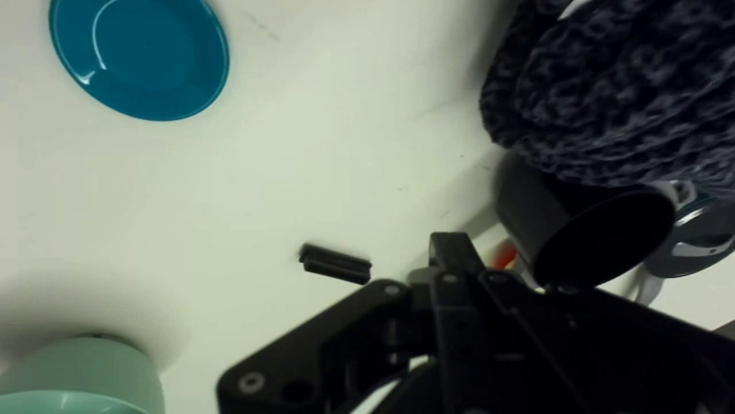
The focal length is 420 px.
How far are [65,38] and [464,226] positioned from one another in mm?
337

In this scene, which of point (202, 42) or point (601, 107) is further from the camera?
point (202, 42)

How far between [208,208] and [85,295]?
0.15m

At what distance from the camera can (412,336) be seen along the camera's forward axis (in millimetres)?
124

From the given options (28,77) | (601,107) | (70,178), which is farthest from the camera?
(70,178)

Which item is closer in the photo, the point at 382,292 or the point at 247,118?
the point at 382,292

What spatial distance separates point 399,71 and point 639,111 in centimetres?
15.5

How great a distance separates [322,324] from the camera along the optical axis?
4.15 inches

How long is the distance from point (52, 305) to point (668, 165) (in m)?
0.50

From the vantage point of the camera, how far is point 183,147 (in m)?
0.31

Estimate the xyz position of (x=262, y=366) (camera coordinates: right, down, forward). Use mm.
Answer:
(-23, 34, 91)

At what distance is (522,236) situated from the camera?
1.147 ft

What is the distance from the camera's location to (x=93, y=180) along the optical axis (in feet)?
1.04

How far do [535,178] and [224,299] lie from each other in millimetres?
309

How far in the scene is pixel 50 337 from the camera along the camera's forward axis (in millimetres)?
407

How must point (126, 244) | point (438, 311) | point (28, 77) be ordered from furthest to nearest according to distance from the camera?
1. point (126, 244)
2. point (28, 77)
3. point (438, 311)

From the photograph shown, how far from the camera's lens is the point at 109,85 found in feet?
0.89

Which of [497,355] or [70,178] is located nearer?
[497,355]

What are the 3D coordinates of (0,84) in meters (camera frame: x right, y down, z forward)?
(-0.233, -0.078, 0.266)

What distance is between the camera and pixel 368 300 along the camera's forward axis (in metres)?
0.12

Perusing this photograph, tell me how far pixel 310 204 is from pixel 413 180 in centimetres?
9.1

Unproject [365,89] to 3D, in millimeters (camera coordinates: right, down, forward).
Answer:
(-3, -87, 309)

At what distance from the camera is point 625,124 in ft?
0.74
